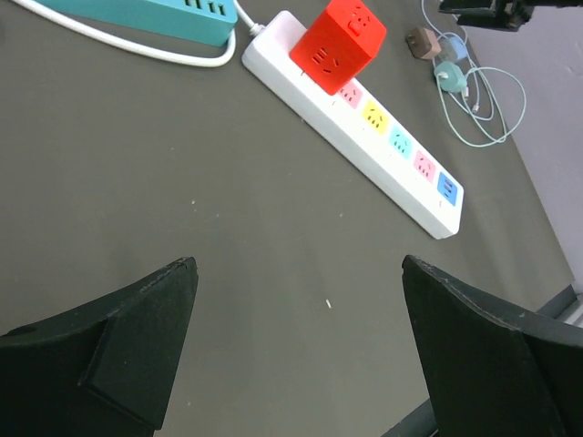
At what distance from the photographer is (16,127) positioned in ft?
0.718

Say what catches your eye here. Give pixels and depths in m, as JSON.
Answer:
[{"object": "strip", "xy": [383, 137], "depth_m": 0.383}]

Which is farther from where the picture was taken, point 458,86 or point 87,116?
point 458,86

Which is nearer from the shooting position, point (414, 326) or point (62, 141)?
point (414, 326)

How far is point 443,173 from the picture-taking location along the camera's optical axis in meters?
0.427

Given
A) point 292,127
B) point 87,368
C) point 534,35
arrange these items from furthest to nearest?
point 534,35 > point 292,127 > point 87,368

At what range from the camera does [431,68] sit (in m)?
0.573

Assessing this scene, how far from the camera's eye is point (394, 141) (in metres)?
0.392

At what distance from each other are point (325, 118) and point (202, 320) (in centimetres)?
22.1

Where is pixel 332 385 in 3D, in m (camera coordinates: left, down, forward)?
(-0.030, 0.135, 0.287)

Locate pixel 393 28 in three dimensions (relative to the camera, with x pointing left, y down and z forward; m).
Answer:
(-0.151, -0.294, 0.544)

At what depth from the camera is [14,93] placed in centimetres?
22.4

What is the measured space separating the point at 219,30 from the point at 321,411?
33.3 centimetres

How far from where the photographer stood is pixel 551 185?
68.0 cm

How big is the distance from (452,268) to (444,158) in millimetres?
163

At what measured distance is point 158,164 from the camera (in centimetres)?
26.4

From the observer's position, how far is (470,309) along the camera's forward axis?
8.9 cm

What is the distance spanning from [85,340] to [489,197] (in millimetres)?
585
